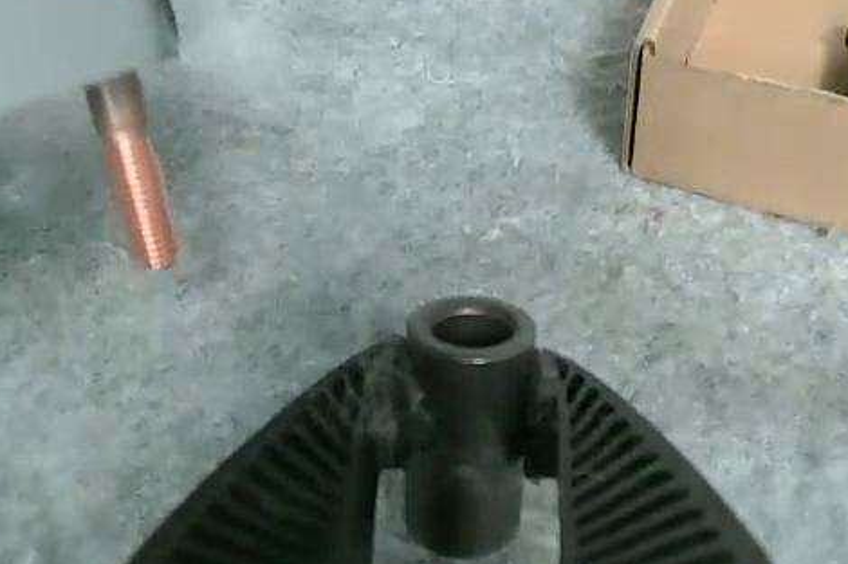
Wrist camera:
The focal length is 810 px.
Input: Could you estimate how far the sleeve at (466, 417) is from the camera? In cm, please. Just the number.
Output: 10.9
Input: Ignore everything else; how wide is the sleeve at (466, 417)? In cm, please. Just the number.
Output: 1.6
